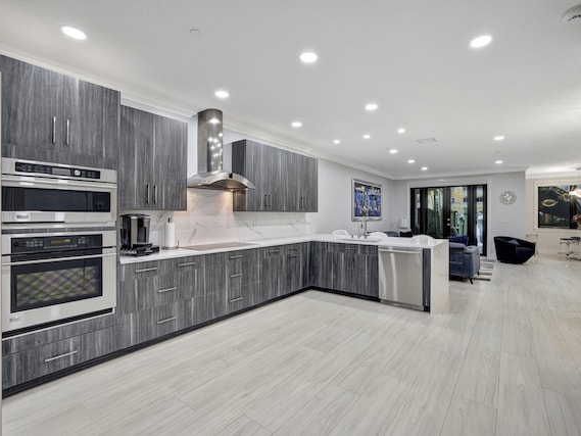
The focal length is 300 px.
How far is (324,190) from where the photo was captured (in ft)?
21.3

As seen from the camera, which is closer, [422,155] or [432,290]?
[432,290]

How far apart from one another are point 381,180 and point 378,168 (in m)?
0.91

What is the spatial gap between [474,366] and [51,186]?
11.9 ft

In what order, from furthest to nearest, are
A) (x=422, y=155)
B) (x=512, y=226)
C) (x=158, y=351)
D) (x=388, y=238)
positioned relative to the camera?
1. (x=512, y=226)
2. (x=422, y=155)
3. (x=388, y=238)
4. (x=158, y=351)

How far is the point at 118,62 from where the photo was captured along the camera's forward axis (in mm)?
2730

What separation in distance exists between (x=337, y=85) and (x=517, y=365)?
3.06 meters

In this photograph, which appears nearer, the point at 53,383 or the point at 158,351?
the point at 53,383

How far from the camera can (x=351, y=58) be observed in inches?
100

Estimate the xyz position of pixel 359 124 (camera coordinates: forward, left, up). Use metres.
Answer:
(4.39, -1.05, 1.40)

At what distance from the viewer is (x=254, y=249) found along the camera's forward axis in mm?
3796

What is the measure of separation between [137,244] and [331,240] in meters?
2.72

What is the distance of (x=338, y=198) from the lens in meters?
6.94

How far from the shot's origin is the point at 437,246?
387 centimetres

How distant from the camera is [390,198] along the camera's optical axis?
400 inches

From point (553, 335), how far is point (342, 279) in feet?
8.21

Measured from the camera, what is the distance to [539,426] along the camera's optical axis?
1686mm

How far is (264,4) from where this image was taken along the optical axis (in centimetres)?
193

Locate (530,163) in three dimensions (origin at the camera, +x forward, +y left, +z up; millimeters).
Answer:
(7374, -6211, 1396)

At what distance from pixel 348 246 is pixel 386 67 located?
2.54 m

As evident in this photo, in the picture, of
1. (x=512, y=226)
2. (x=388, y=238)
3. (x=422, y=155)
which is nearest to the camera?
(x=388, y=238)

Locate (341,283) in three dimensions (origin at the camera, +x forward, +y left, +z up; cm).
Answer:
(452, -79, -100)
